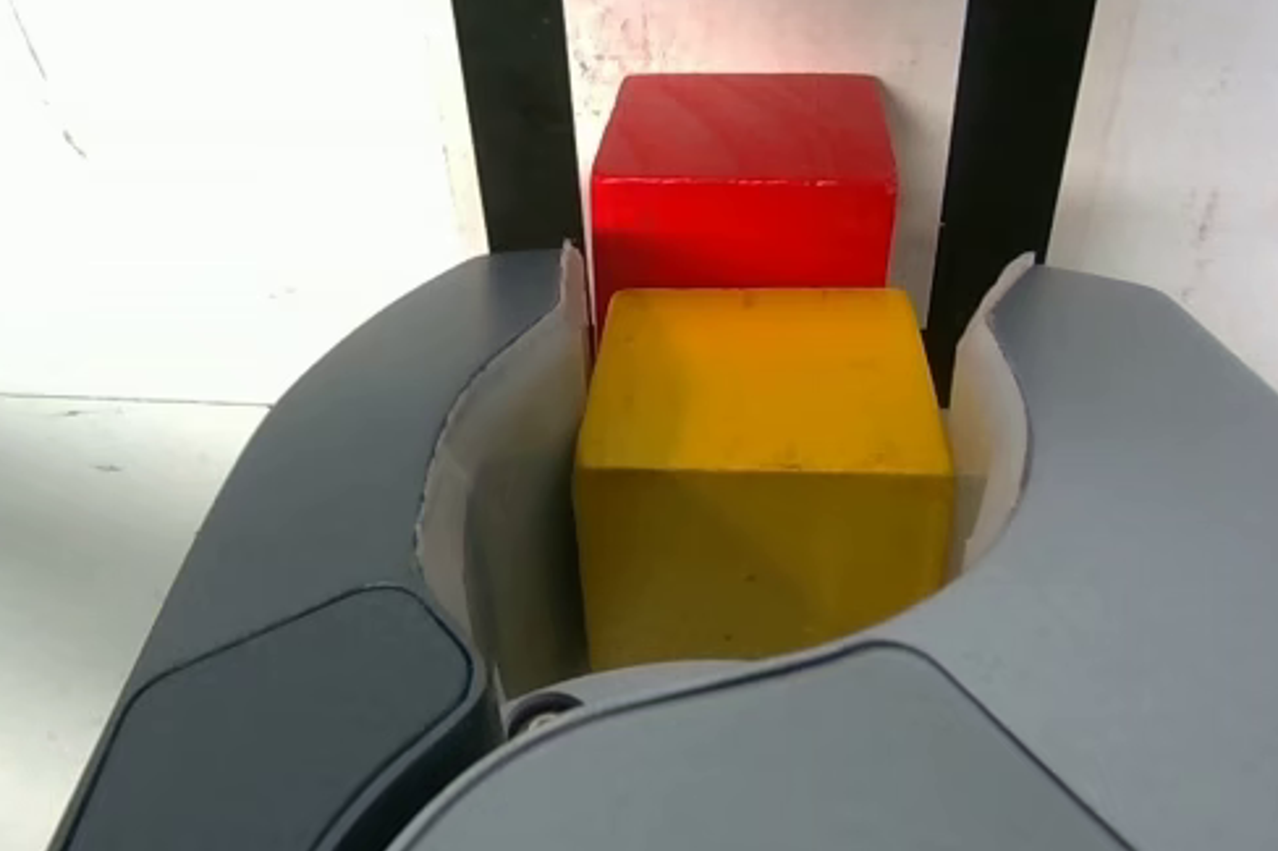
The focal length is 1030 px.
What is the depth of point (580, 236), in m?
0.18
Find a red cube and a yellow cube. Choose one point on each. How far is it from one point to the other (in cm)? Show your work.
Red cube: at (745, 205), depth: about 13.4 cm
Yellow cube: at (763, 475), depth: about 10.7 cm
Offset across the image: about 3.2 cm
Depth offset = 13.4 - 10.7 = 2.7 cm
Straight-line distance = sqrt(offset across the image^2 + depth offset^2) = sqrt(3.2^2 + 2.7^2) = 4.2 cm
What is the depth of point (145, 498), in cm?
24.5
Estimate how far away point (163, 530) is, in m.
0.25
